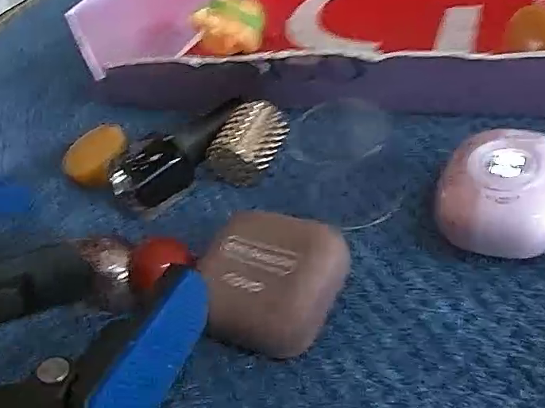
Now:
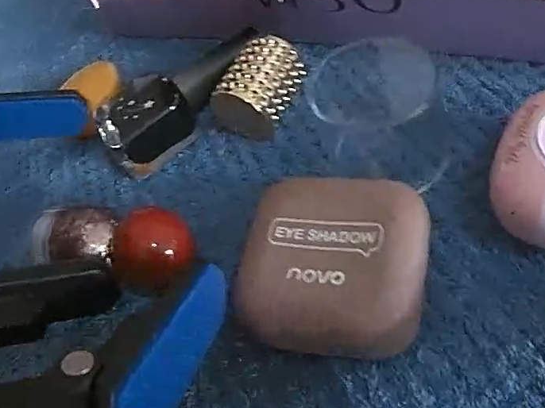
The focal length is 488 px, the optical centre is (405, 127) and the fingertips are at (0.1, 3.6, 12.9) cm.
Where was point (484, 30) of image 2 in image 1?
[431, 89]
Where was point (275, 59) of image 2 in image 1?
[260, 120]
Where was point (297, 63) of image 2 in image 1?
[280, 123]
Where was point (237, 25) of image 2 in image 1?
[226, 95]
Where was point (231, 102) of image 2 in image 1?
[224, 156]
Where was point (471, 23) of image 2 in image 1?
[421, 84]
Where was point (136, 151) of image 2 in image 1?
[145, 196]
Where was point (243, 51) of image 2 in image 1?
[233, 115]
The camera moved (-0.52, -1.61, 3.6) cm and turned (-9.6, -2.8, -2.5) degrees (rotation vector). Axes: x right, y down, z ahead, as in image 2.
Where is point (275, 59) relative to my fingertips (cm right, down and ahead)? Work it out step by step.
In image 1: (260, 120)
Lens distortion: small
Corrected for the turn = (260, 120) rotated by (9.6, 2.8, 2.5) degrees = (286, 32)
Parallax in y = 32 − 59 = -27 px
Pixels from centre = 32 − 127 = -95 px
Depth = (focal length × move down − pixels from centre × move ahead) / parallax = (488 × (-1.61) − (-95) × 3.6) / (-27) = (-785.68 − (-342)) / (-27) = -443.68 / (-27) = 16.4 cm
Right of the camera ≈ -4.5 cm
Down from the camera ≈ -2.4 cm
From the fingertips = (right, down, depth) − fingertips = (-4.5, -2.4, 16.4) − (0.1, 3.6, 12.9) = (-4.6, -6.0, 3.5) cm
Between the fingers? no
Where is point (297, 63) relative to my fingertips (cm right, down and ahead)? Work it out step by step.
In image 1: (280, 123)
Lens distortion: small
Corrected for the turn = (280, 123) rotated by (9.6, 2.8, 2.5) degrees = (305, 36)
Parallax in y = 36 − 63 = -27 px
Pixels from centre = 36 − 127 = -91 px
Depth = (focal length × move down − pixels from centre × move ahead) / parallax = (488 × (-1.61) − (-91) × 3.6) / (-27) = (-785.68 − (-327.6)) / (-27) = -458.08 / (-27) = 17.0 cm
Right of the camera ≈ -3.9 cm
Down from the camera ≈ -2.3 cm
From the fingertips = (right, down, depth) − fingertips = (-3.9, -2.3, 17.0) − (0.1, 3.6, 12.9) = (-4.0, -5.9, 4.1) cm
Between the fingers? no
